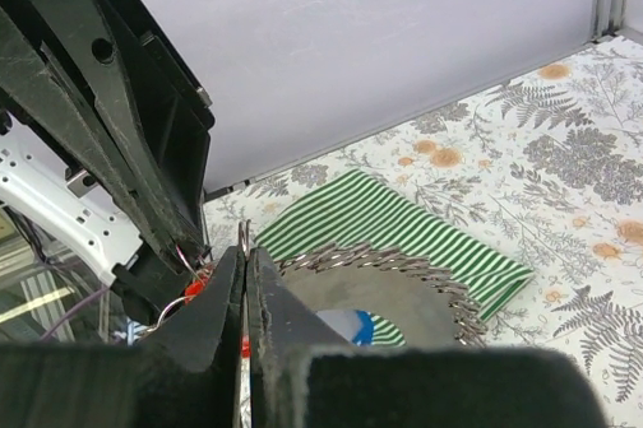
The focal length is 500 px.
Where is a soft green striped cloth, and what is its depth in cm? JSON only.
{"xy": [352, 210], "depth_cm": 66.6}
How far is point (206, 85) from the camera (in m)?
0.772
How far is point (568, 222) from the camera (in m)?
0.557
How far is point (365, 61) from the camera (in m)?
0.791
